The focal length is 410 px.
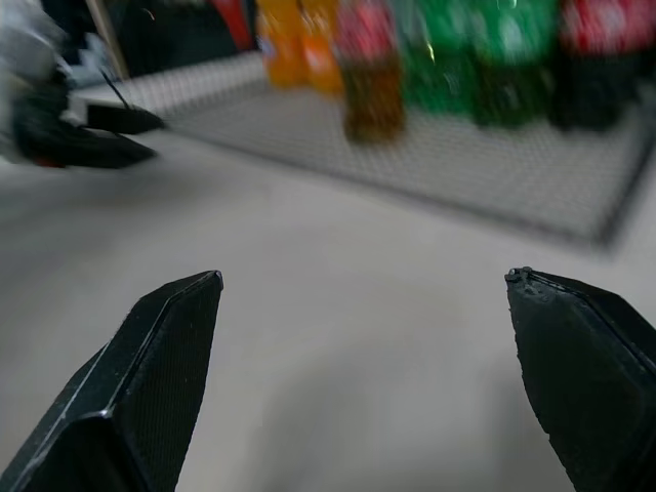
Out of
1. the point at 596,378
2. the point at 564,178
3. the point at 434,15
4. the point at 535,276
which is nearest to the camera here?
the point at 596,378

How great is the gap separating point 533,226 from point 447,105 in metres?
0.205

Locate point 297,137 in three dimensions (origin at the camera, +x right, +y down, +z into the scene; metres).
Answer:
(-0.023, -0.100, 0.377)

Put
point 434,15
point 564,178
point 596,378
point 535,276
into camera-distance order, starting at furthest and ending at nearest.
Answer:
point 434,15 → point 564,178 → point 535,276 → point 596,378

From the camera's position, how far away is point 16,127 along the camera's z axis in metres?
0.300

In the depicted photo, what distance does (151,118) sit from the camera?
1.341 feet

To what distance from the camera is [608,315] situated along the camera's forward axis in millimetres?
68

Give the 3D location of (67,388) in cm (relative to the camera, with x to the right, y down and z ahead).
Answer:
(-3.8, 2.2, 6.0)

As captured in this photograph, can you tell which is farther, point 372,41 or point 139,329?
point 372,41

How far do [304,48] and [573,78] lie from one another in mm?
282

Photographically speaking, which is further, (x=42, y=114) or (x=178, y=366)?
(x=42, y=114)

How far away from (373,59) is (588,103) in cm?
16.7

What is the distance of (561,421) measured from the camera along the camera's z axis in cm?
7.5

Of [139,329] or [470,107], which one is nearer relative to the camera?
[139,329]

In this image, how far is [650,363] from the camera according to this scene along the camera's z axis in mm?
59

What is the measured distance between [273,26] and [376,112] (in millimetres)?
262

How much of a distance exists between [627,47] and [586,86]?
3.2 cm

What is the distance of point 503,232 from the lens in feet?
0.701

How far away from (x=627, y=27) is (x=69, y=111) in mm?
416

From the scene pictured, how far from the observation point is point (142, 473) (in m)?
0.060

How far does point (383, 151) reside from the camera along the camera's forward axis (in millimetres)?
330

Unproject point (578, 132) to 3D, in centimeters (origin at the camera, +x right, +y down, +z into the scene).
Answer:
(20.3, -8.9, 31.6)

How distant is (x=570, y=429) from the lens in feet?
0.239
